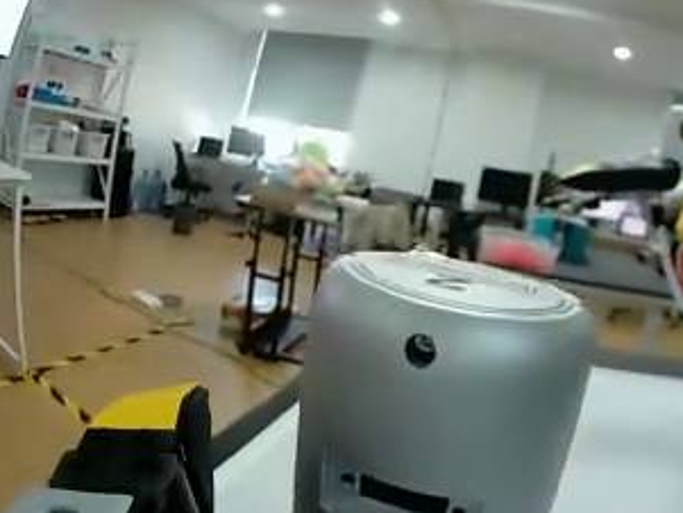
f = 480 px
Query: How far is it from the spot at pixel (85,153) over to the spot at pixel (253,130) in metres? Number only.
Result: 2.30
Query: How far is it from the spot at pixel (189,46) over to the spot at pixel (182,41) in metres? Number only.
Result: 0.12
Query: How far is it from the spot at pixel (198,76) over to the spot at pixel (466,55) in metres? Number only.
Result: 3.22
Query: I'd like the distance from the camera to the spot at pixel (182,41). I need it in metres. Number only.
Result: 5.06
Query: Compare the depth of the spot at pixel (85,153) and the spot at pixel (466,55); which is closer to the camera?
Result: spot at pixel (85,153)
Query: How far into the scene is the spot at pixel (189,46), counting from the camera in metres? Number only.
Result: 5.16
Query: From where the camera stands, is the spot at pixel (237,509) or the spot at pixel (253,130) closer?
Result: spot at pixel (237,509)
